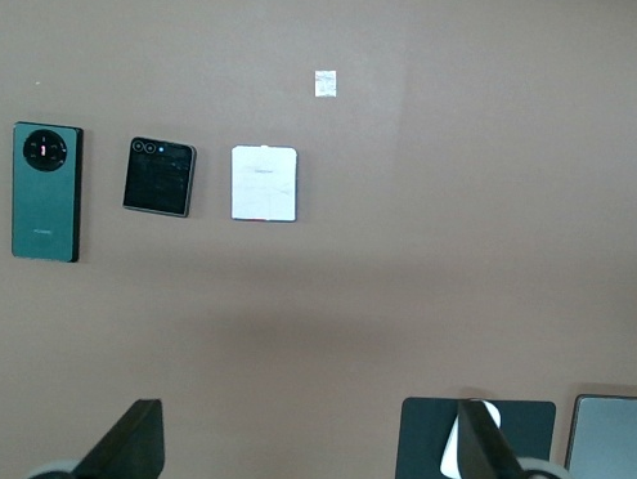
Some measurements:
Prompt: How distant is the lilac phone at column 265, row 183 from the small white tag at column 327, row 83 (cm)?
Response: 13.7 cm

Prompt: Estimate the distance from the camera to the black phone at column 161, row 178. (in cm)
Response: 57.8 cm

Prompt: Where along the depth axis is the green phone at column 46, row 193, counting from the camera (cm)?
Response: 58.1 cm

Prompt: Report the depth value at the lilac phone at column 265, row 183. (in cm)
Response: 58.4 cm

Prompt: What's the depth of pixel column 131, row 273 in this frame (cm)?
Response: 61.0 cm

Prompt: I'd like the distance from the camera to the small white tag at column 327, row 83. (in cm)
Response: 57.5 cm

